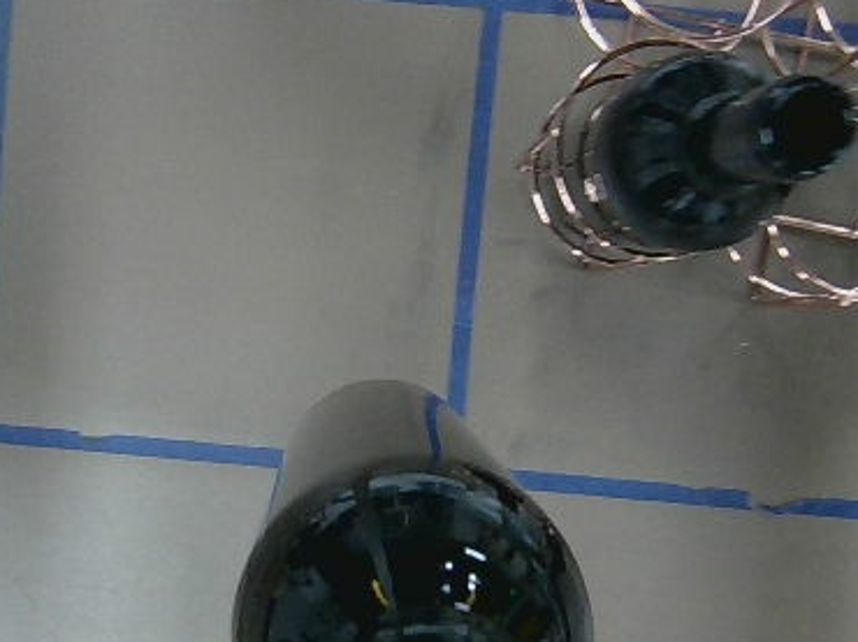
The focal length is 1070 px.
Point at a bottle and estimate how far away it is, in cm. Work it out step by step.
Location: (699, 147)
Opposite edges: (649, 70), (771, 213)
Span in pixels = √((771 - 649)² + (213 - 70)²) = 188 px
Actual span ≈ 6.6 cm
Distance = focal length · actual span / span in pixels = 1070 · 6.6 / 188 = 37.6 cm
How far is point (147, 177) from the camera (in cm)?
53.6
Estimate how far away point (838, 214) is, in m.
0.537
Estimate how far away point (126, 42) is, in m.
0.531
